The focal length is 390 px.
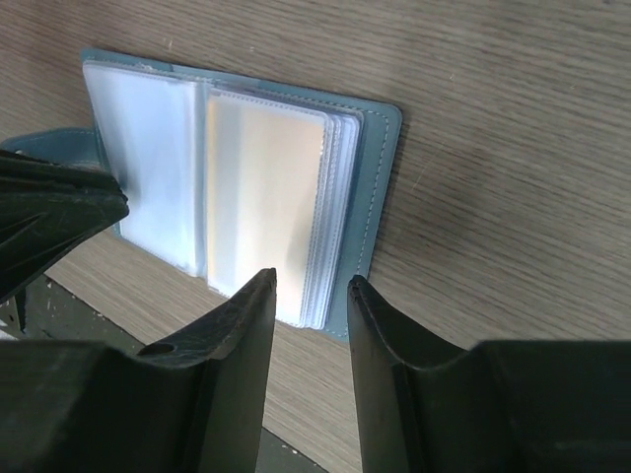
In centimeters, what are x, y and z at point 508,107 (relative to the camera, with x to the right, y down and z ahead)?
(5.9, -3.9, 11.8)

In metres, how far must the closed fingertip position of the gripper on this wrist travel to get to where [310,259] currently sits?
0.013

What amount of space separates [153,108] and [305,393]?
0.526ft

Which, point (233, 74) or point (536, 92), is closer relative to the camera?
point (536, 92)

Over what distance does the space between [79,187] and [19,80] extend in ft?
0.329

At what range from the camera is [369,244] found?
152 mm

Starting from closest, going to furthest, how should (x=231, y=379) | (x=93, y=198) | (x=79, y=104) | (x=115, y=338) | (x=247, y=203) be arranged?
(x=231, y=379) → (x=247, y=203) → (x=93, y=198) → (x=79, y=104) → (x=115, y=338)

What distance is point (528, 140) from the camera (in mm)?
118

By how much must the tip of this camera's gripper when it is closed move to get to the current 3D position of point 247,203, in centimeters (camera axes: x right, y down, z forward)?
(-2.6, -3.2, 1.5)

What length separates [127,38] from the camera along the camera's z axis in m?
0.176

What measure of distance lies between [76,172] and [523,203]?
19.0 centimetres

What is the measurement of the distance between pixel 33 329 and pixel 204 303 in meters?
0.220

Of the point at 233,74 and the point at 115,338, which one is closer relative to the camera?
the point at 233,74

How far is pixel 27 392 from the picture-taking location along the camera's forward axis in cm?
3.2

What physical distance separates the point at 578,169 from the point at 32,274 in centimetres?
22.4

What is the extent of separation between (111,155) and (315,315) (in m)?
0.132

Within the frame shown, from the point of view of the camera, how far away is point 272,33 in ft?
0.472

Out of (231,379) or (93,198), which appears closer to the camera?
(231,379)

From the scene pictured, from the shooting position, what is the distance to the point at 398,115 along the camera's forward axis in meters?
0.132

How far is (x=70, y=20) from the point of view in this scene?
189 mm

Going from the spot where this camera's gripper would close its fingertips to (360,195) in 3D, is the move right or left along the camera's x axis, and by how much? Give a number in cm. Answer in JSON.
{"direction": "right", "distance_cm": 1.9}

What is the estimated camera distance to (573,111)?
0.110m

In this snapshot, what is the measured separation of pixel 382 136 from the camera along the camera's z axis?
13.4 centimetres

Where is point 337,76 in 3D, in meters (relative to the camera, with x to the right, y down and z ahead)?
(0.007, -0.057, 0.138)

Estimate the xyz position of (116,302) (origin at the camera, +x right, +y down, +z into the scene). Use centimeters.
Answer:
(-13.7, 4.5, 26.2)

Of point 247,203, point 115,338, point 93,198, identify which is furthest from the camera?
point 115,338

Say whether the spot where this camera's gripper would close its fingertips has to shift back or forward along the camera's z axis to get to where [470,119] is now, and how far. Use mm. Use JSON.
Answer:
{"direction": "back", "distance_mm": 26}
